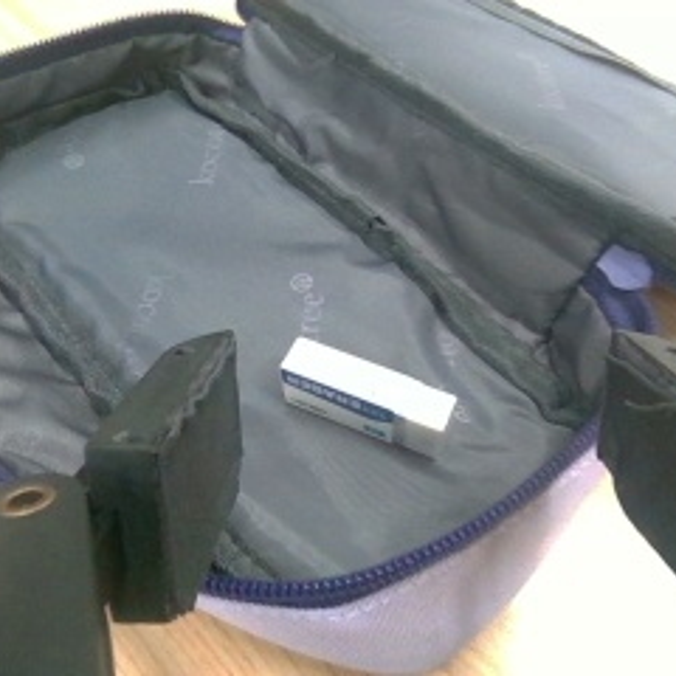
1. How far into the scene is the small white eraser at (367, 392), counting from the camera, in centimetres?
approximately 15 centimetres
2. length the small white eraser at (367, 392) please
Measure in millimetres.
approximately 43 millimetres
